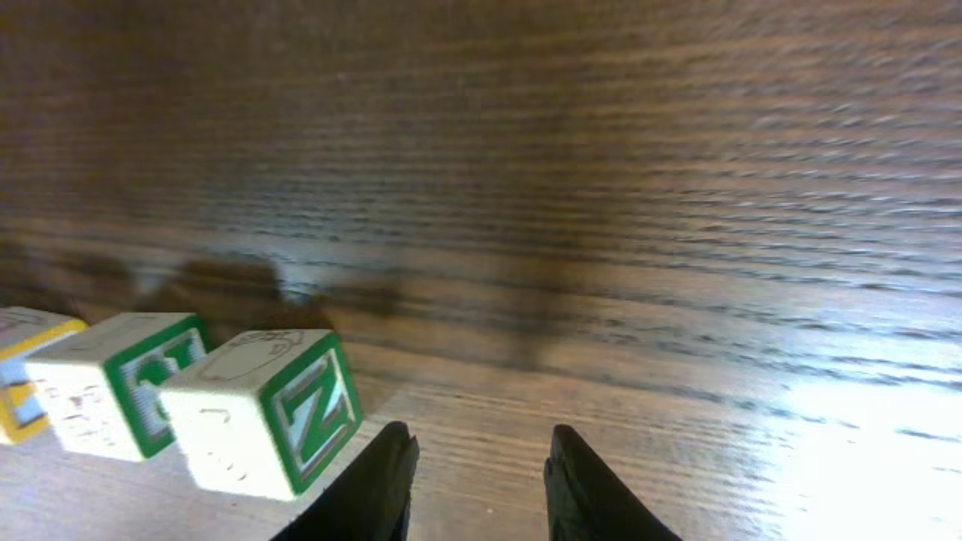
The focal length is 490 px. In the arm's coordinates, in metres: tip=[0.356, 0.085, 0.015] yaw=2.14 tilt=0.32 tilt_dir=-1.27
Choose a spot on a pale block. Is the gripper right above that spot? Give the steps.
Pale block: pixel (262, 406)
Where the gripper would land: (507, 383)
Gap right in the picture ≈ -0.046 m
Gap up in the picture ≈ 0.003 m
Picture right, in the arm's axes = (cos(yaw), sin(yaw)) = (cos(2.14), sin(2.14)) = (-0.539, 0.842)
Picture up, in the arm's axes = (-sin(yaw), cos(yaw)) = (-0.842, -0.539)
Move = gap right · picture right + gap up · picture up = -0.046 · (-0.539, 0.842) + 0.003 · (-0.842, -0.539) = (0.022, -0.040) m
Goal = tip + move = (0.356, 0.085) + (0.022, -0.040) = (0.378, 0.045) m
Length of the move = √(0.022² + (-0.040)²) = 0.046 m
Lined up (within 0.02 m)? 0.046 ≥ 0.02, so no
